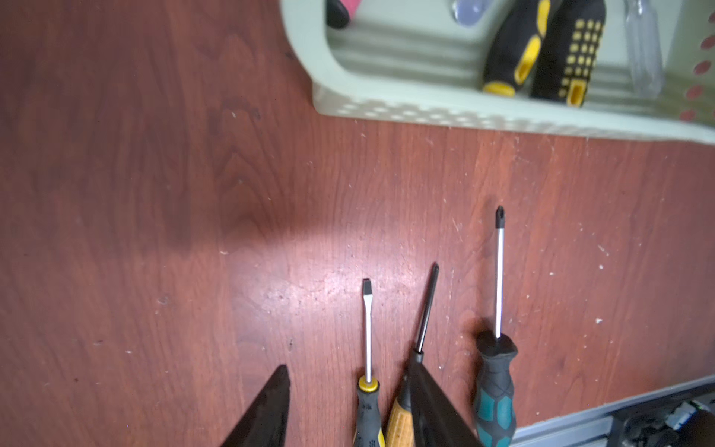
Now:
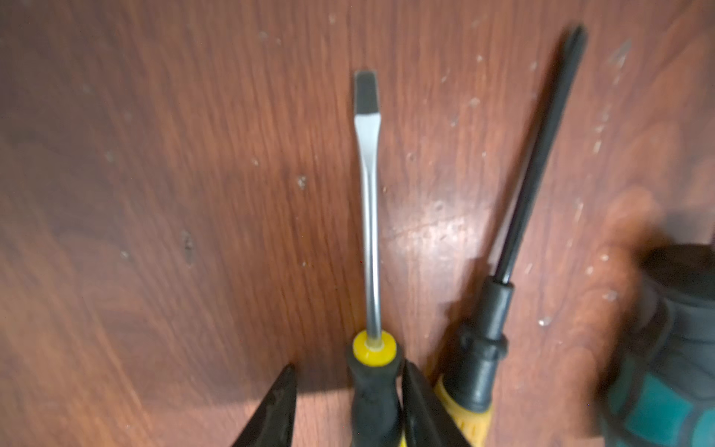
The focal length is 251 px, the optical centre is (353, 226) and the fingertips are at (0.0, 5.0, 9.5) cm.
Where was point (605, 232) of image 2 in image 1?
[459, 327]
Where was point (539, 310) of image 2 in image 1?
[438, 362]
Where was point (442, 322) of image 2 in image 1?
[396, 369]
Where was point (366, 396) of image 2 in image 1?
[364, 407]
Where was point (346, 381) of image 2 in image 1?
[352, 404]
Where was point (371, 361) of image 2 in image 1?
[367, 390]
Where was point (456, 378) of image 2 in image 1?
[403, 396]
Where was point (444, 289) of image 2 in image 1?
[396, 354]
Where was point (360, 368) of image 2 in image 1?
[363, 393]
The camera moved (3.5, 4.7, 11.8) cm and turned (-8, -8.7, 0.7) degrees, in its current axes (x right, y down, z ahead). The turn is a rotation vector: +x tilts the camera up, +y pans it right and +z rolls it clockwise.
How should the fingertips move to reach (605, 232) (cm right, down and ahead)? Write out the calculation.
Match in image 1: (459, 327)
Lens distortion: small
With the camera's turn undone = (459, 327) rotated by (8, 8.7, -0.7) degrees = (502, 293)
Disparity in x = 502 - 605 = -103 px
Pixels from centre = 502 - 353 = 149 px
Depth = (focal length * move right - pixels from centre * move ahead) / disparity = (251 * 3.5 - 149 * 11.8) / (-103) = (878.5 - 1758.2) / (-103) = -879.7 / (-103) = 8.5 cm
Right of the camera = (x - centre x) * depth / focal length = (605 - 353) * 8.5 / 251 = 8.5 cm
Down from the camera = (y - centre y) * depth / focal length = (232 - 226) * 8.5 / 251 = 0.2 cm
From the fingertips = (right, down, depth) - fingertips = (8.5, 0.2, 8.5) - (0.0, 5.0, 9.5) = (8.5, -4.8, -1.0) cm
If I closed now, would that point be between the fingertips? no
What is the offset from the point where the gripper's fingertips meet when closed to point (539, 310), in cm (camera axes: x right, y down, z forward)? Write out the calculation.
Match in image 1: (438, 362)
Lens distortion: small
With the camera's turn undone = (438, 362) rotated by (8, 8.7, -0.7) degrees = (477, 325)
Disparity in x = 477 - 539 = -62 px
Pixels from centre = 477 - 353 = 124 px
Depth = (focal length * move right - pixels from centre * move ahead) / disparity = (251 * 3.5 - 124 * 11.8) / (-62) = (878.5 - 1463.2) / (-62) = -584.7 / (-62) = 9.4 cm
Right of the camera ~ 7.0 cm
Down from the camera ~ 2.9 cm
From the fingertips = (right, down, depth) - fingertips = (7.0, 2.9, 9.4) - (0.0, 5.0, 9.5) = (7.0, -2.1, -0.1) cm
If I closed now, would that point be between the fingertips? no
